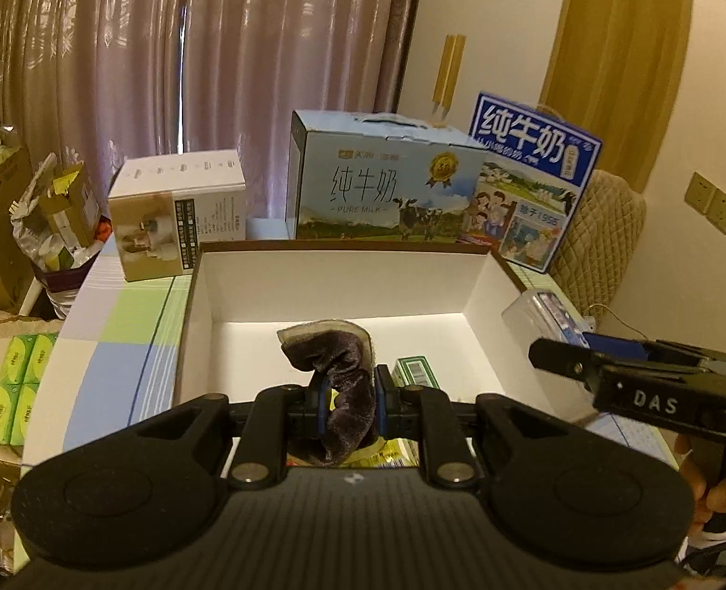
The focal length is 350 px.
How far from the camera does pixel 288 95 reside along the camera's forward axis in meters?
1.18

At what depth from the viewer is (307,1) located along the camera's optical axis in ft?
3.04

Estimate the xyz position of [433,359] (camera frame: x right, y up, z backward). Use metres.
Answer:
(0.086, -0.079, -0.419)

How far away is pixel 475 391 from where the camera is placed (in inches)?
15.42

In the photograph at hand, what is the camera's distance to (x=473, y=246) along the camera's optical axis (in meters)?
0.41

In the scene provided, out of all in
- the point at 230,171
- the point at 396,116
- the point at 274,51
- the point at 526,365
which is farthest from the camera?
the point at 274,51

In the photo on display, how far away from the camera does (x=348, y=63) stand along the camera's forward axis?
111.0 cm

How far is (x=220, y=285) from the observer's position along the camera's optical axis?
36.0cm

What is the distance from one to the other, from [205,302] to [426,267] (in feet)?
0.83

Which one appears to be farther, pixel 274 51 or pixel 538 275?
pixel 274 51

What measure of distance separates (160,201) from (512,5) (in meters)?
0.81

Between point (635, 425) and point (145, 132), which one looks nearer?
point (635, 425)

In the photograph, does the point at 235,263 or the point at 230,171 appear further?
the point at 230,171

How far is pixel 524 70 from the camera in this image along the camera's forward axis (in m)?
0.56

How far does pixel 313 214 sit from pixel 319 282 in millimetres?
122

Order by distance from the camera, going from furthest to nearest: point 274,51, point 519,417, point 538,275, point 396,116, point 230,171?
point 274,51 > point 538,275 > point 396,116 > point 230,171 > point 519,417

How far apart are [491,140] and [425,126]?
115mm

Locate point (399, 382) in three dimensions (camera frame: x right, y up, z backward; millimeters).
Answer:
(35, -84, -326)

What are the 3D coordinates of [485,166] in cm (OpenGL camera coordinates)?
(20.9, 21.5, -54.0)

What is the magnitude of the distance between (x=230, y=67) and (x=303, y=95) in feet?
1.01

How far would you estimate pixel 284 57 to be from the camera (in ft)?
3.54

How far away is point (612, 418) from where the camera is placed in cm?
37.7

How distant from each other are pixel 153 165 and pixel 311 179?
23.1 centimetres
